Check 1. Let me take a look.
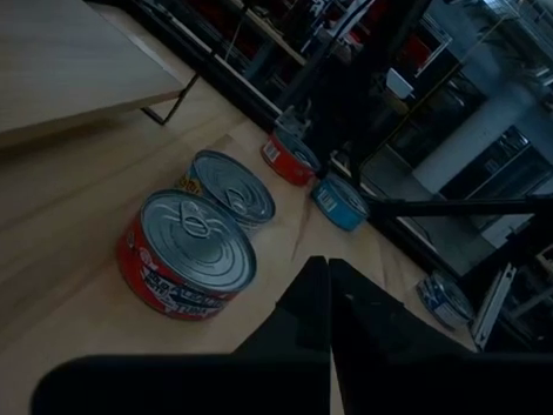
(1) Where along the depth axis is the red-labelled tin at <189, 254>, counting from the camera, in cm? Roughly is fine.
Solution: 23 cm.
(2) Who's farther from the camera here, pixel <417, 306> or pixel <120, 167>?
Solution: Pixel <417, 306>.
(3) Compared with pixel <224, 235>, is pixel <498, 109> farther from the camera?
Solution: Yes.
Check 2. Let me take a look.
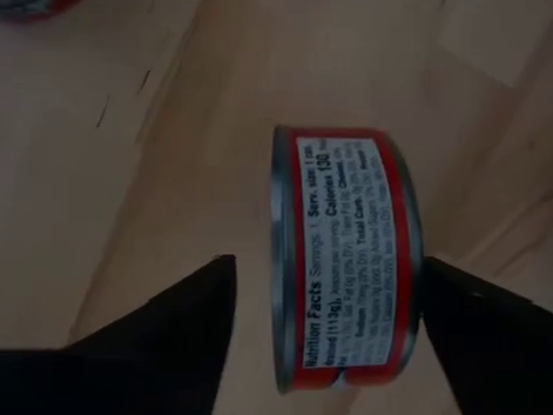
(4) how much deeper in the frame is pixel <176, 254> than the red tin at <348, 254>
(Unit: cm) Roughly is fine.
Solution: 8 cm.
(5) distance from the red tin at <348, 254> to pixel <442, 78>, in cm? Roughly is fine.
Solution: 11 cm.
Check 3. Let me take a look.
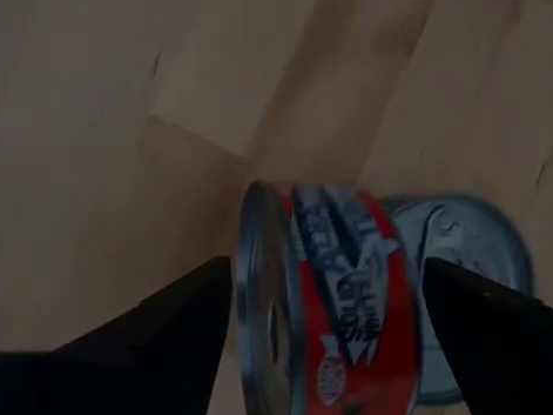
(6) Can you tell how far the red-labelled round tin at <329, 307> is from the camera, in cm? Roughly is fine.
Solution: 9 cm.
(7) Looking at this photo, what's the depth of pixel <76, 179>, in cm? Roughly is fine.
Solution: 15 cm.
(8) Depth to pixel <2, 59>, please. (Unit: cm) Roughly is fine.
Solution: 14 cm.
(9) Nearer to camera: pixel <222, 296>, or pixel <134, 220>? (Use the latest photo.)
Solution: Pixel <222, 296>.
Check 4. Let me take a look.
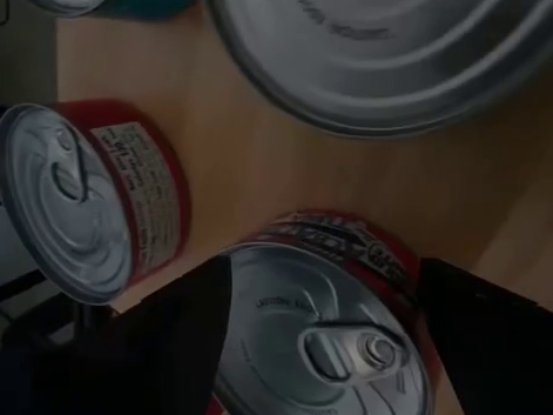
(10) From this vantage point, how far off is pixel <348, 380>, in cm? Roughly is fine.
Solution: 11 cm.
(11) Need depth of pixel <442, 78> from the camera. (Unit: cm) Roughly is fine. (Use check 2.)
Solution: 16 cm.
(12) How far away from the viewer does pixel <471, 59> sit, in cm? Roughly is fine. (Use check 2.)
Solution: 16 cm.
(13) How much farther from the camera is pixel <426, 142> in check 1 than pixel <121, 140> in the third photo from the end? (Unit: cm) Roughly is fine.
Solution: 359 cm.
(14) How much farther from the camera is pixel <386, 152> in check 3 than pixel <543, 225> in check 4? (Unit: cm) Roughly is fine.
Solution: 4 cm.
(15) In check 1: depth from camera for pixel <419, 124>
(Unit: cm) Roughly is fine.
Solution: 373 cm.
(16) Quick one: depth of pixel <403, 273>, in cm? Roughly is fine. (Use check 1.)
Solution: 56 cm.
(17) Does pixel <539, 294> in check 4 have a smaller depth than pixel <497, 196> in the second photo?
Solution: Yes.
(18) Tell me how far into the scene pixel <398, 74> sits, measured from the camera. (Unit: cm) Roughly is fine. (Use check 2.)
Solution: 16 cm.
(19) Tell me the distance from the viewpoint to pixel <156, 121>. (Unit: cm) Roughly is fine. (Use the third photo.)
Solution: 16 cm.
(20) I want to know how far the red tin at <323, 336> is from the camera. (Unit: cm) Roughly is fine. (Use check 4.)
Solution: 11 cm.
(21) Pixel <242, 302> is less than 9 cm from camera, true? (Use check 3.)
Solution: No.
